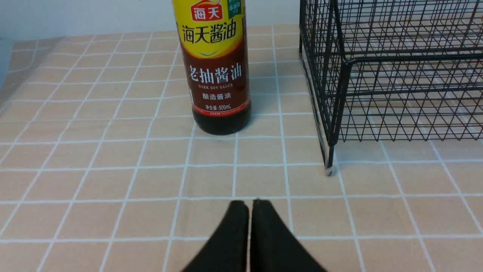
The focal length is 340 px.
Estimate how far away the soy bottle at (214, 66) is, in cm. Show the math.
Actual span ≈ 6.1 cm
Edge pixels: (185, 68), (248, 65)
Span in pixels = √((248 - 185)² + (68 - 65)²) = 63 px
Distance from the camera = focal length · actual span / span in pixels = 340 · 6.1 / 63 = 32.9 cm
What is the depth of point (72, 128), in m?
0.39
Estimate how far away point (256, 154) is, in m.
0.34
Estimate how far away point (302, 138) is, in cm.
35.9
